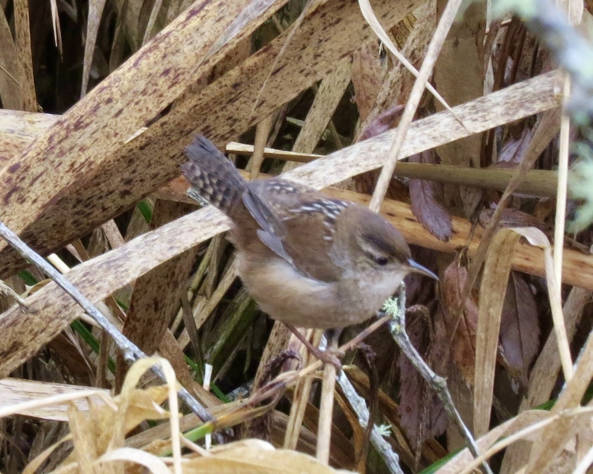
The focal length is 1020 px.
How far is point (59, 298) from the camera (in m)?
0.361
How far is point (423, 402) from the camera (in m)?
0.386
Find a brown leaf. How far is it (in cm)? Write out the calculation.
Location: (418, 390)
Endpoints: (413, 314), (417, 451)
Apparent size = sqrt((417 - 413)^2 + (451 - 314)^2) = 137 px
True size: about 5.2 cm
Depth = focal length * true size / apparent size = 1020 * 5.2 / 137 = 38.7 cm
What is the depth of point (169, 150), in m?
0.381
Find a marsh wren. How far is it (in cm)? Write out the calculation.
Location: (302, 246)
Endpoints: (181, 166), (386, 299)
Apparent size = sqrt((386 - 181)^2 + (299 - 166)^2) = 244 px
True size: about 9.4 cm
Depth = focal length * true size / apparent size = 1020 * 9.4 / 244 = 39.3 cm
